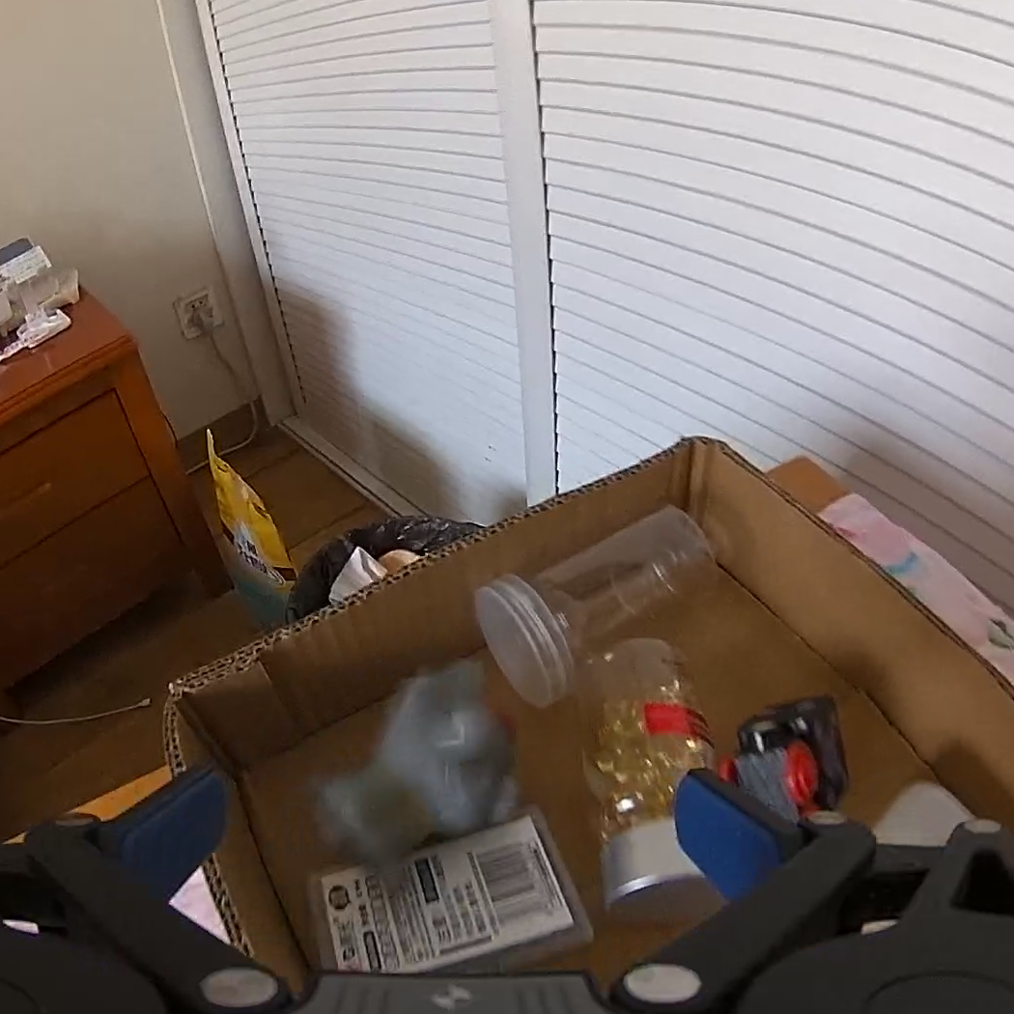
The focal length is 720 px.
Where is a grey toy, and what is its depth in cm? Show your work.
Position in the image: (439, 774)
Endpoints: (320, 801), (507, 730)
Apparent size = sqrt((507 - 320)^2 + (801 - 730)^2) = 200 px
Actual size ≈ 6.8 cm
Depth = focal length * actual size / apparent size = 720 * 6.8 / 200 = 24.5 cm
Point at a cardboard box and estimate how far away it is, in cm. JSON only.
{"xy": [799, 616], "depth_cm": 28.9}
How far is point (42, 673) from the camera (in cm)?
106.8
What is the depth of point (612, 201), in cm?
51.0
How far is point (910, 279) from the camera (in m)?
0.350
